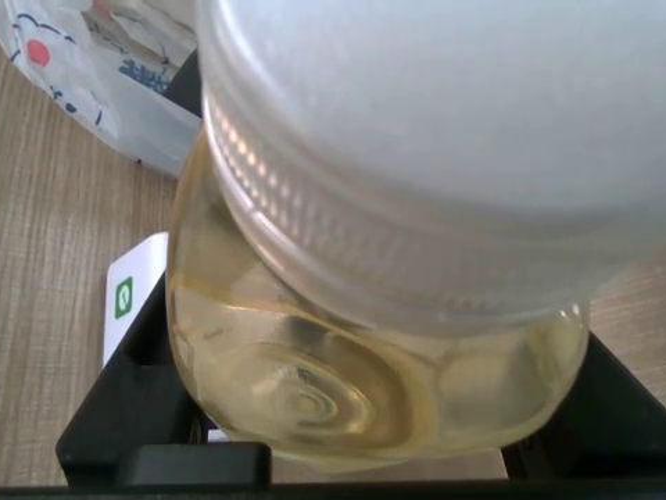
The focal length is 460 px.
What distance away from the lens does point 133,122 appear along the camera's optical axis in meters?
0.226

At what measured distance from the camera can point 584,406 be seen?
72mm

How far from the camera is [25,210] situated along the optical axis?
0.716ft

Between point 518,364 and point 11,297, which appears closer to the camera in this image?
point 518,364

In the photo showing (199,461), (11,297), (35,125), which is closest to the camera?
(199,461)

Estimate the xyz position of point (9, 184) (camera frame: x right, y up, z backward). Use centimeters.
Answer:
(-16.5, 3.4, -21.7)

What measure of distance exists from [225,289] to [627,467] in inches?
2.52

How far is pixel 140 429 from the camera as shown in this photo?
0.068 metres

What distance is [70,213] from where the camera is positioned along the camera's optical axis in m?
0.234

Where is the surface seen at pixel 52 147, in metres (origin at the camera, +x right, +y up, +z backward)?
(-0.156, 0.057, -0.240)

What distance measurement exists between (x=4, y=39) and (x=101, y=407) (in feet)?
0.804

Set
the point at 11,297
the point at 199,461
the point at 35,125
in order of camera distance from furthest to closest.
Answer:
the point at 35,125 → the point at 11,297 → the point at 199,461

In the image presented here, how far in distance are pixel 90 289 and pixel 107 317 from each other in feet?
0.066

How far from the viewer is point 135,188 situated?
0.269 meters

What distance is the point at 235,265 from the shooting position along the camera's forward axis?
2.79 inches

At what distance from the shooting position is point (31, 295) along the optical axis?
0.673 ft

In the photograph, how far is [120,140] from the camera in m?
0.248

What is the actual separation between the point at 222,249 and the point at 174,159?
7.53 inches

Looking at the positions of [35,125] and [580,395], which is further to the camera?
[35,125]

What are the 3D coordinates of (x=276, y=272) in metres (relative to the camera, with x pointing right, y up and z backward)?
(-0.009, -0.003, -0.068)

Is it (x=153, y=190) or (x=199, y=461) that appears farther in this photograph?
(x=153, y=190)

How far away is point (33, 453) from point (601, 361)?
0.695 ft
